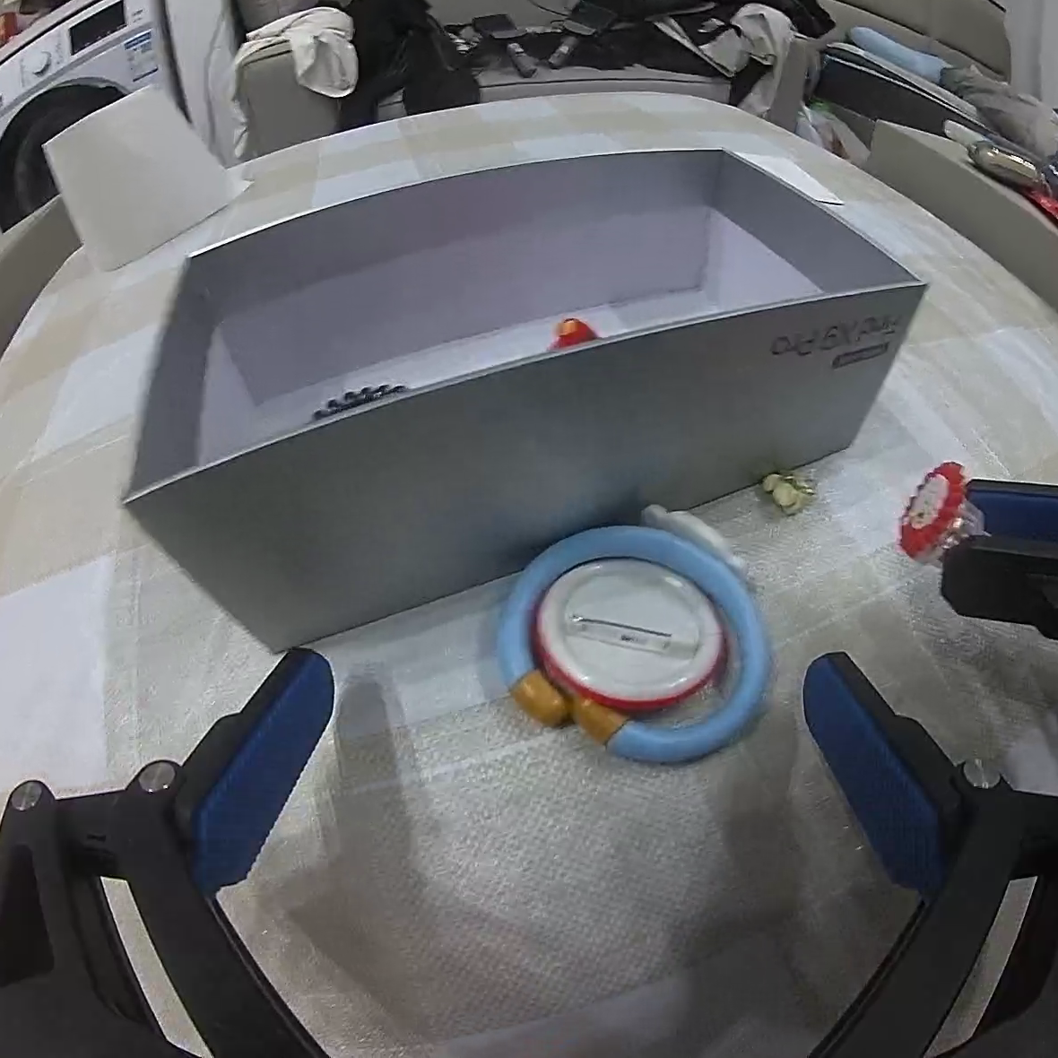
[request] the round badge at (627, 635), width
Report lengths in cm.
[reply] 4.2 cm
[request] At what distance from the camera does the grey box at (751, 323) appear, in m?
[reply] 0.099 m
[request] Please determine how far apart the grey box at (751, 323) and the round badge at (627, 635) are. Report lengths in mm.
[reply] 70 mm
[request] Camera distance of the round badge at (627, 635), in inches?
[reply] 4.6 in
